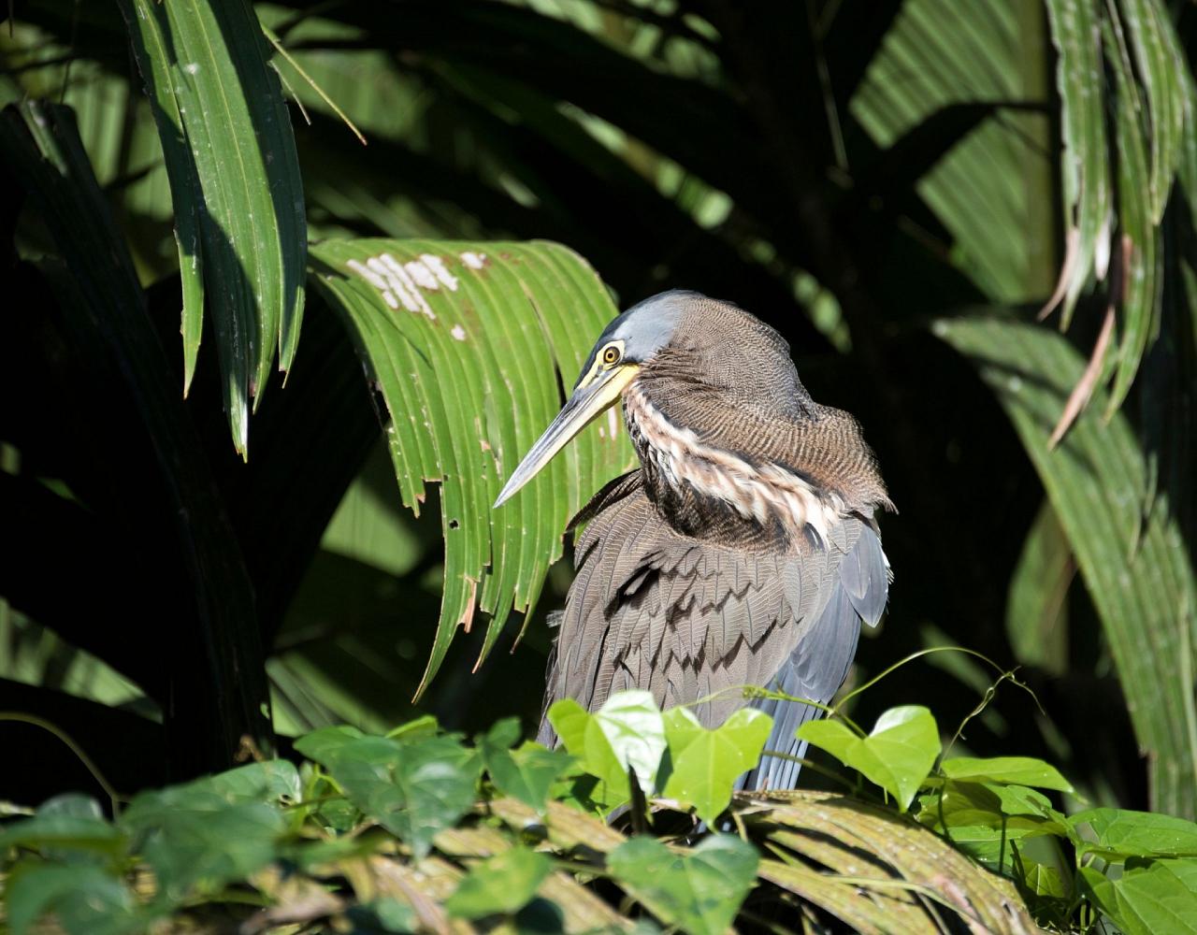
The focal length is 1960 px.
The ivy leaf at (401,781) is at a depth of 1.043 m.
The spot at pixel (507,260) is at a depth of 1.598 m.
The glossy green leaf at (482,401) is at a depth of 1.502 m.
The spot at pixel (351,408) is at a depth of 1.672 m.
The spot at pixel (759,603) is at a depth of 1.653 m.
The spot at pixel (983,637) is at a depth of 2.154 m.
